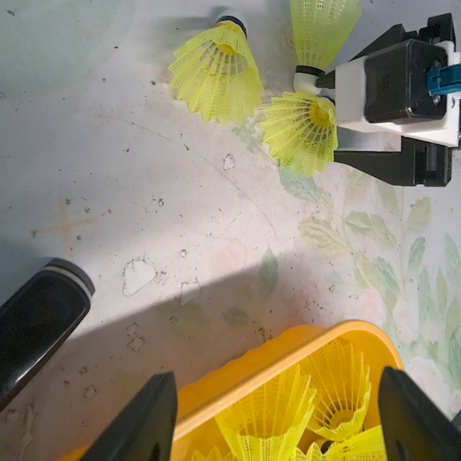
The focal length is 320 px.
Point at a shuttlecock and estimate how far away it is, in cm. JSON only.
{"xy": [215, 70], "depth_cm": 23.1}
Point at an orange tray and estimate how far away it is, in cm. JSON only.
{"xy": [212, 402], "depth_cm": 15.1}
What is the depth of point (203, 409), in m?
0.149
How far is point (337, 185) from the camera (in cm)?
30.6
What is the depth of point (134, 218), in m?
0.205
